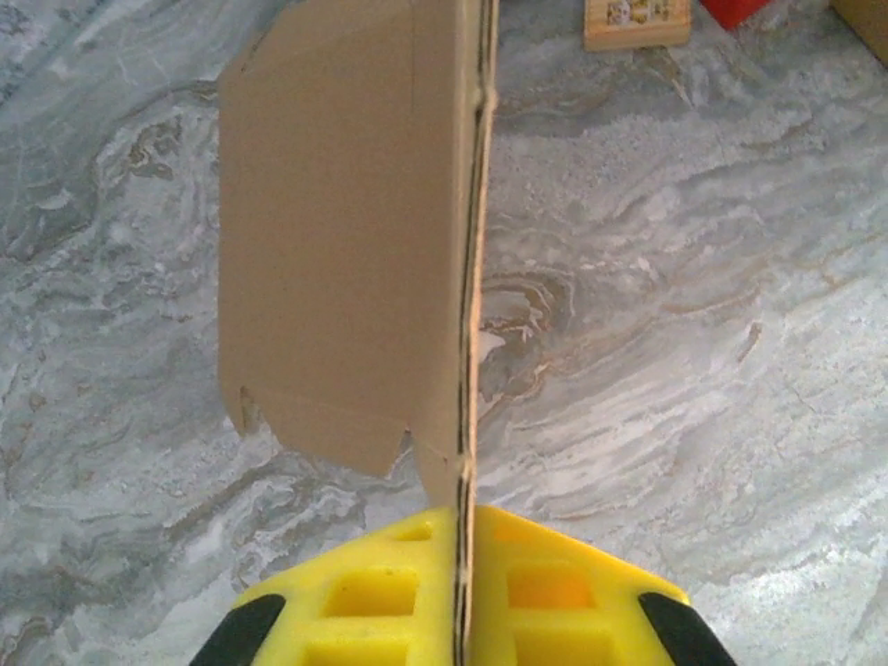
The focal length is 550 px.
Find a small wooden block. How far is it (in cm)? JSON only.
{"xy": [636, 21], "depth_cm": 31.8}
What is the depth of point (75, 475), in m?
0.39
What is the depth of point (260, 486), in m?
0.36
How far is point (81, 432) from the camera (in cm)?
39.3
